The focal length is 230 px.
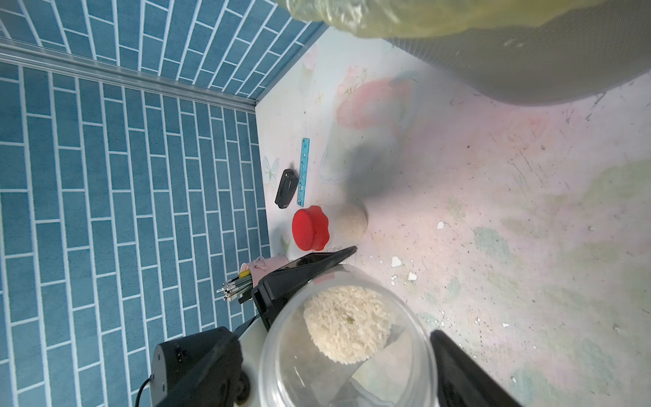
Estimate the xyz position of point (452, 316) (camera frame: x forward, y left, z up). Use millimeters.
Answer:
(336, -181, -144)

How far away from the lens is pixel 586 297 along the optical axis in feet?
0.771

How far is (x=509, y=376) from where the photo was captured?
28.8 cm

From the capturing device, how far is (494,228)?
290 millimetres

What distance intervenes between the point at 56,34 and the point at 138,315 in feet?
1.937

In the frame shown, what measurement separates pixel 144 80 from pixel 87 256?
1.403 feet

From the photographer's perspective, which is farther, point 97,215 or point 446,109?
point 97,215

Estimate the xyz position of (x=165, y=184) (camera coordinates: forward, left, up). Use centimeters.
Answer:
(63.2, 45.0, 6.9)

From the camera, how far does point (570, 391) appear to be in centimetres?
24.7

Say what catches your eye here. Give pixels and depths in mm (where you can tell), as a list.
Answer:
- moldy rice (347, 328)
- red cap (310, 228): 359 mm

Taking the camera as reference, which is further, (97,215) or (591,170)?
(97,215)

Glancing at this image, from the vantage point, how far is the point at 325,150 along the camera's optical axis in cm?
52.0

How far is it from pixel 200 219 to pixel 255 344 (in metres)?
0.614

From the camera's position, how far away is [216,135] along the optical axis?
727 mm

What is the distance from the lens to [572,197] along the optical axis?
237mm

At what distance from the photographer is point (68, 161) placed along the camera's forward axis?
20.32 inches

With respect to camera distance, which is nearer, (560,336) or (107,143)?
(560,336)

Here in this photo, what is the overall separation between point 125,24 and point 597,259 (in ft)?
2.643
